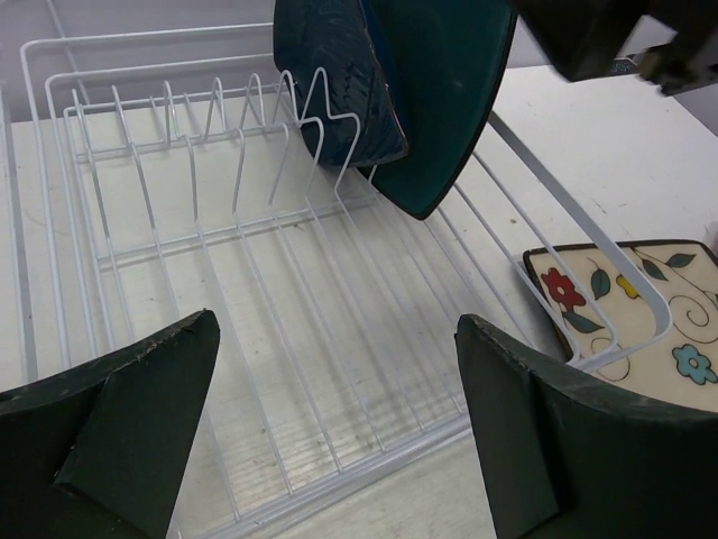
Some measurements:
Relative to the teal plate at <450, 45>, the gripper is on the left.
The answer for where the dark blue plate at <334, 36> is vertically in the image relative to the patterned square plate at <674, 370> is up.
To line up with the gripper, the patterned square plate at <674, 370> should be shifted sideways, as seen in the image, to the left.
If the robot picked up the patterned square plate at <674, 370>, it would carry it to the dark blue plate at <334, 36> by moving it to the left in the frame.
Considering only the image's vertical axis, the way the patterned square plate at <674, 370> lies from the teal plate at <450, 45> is down.
